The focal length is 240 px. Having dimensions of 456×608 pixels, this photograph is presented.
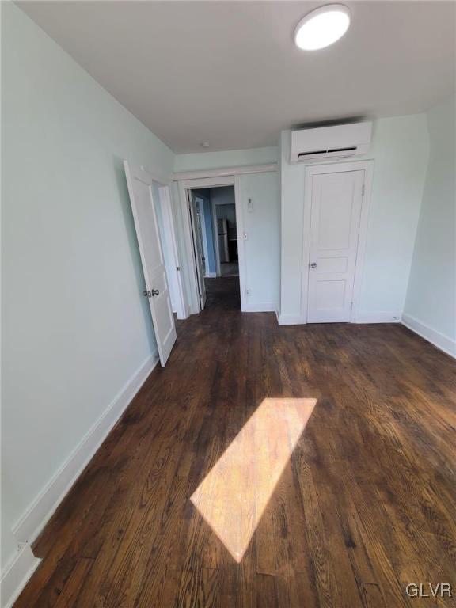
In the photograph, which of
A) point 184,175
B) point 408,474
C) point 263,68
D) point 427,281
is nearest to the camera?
point 408,474

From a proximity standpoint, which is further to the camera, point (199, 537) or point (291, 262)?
point (291, 262)

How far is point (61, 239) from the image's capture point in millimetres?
1428

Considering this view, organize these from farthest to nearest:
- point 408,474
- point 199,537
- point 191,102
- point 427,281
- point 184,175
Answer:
point 184,175 → point 427,281 → point 191,102 → point 408,474 → point 199,537

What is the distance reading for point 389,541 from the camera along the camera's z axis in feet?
3.64

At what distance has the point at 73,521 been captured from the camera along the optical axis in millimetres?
1270

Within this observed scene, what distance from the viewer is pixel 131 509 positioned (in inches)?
51.4

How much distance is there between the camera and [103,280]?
5.94 ft

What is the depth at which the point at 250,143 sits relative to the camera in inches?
127

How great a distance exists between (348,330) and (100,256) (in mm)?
3029

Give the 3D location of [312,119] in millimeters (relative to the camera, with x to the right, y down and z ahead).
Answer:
(902, -1977, 2541)

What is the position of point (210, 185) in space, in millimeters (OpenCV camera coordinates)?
(-270, -1793, 3600)

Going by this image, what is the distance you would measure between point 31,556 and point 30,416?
621 millimetres

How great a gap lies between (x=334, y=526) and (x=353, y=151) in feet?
10.6

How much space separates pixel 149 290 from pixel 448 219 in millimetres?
3167

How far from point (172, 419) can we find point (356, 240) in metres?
2.97

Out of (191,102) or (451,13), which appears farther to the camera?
(191,102)

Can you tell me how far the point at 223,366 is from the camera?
8.52 feet

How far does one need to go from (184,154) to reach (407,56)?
8.90ft

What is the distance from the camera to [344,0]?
1192 mm

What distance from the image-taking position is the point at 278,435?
170 centimetres

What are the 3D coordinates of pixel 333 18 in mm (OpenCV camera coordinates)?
(571, -1543, 1284)

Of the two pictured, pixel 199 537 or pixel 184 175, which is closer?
pixel 199 537
